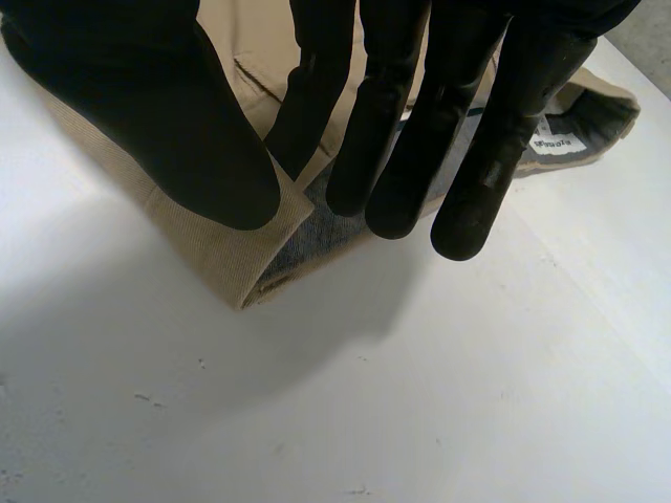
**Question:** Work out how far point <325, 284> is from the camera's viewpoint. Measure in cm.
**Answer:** Approximately 15.3cm.

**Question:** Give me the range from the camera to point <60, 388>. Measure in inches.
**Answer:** Its depth is about 4.3in.

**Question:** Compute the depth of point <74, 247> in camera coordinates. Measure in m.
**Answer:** Point <74, 247> sits about 0.127m away.

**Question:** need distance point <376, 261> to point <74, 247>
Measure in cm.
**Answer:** My estimate is 10.6cm.

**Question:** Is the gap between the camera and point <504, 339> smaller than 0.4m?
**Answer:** Yes.

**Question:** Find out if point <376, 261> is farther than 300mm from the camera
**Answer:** No.

